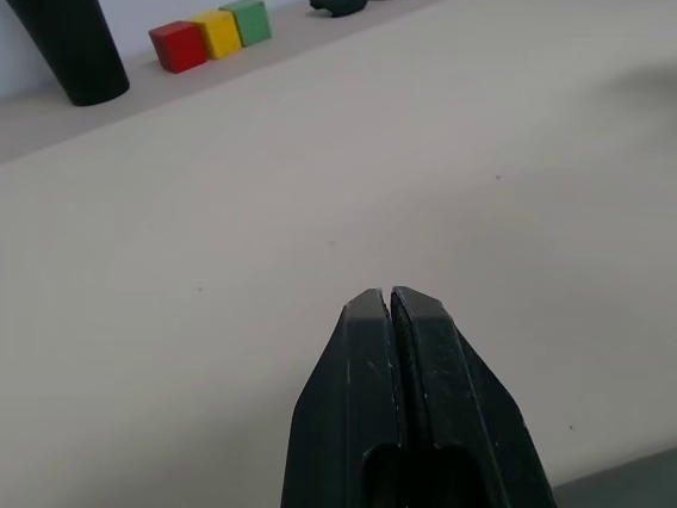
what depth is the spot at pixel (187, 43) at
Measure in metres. That's 0.540 metres.
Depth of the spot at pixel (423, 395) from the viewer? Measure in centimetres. Depth: 6.3 centimetres.
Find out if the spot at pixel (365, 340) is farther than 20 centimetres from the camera Nope
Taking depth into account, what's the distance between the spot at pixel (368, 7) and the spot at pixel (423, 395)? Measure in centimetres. Best guess: 66.4 centimetres.
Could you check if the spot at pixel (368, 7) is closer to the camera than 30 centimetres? Nope
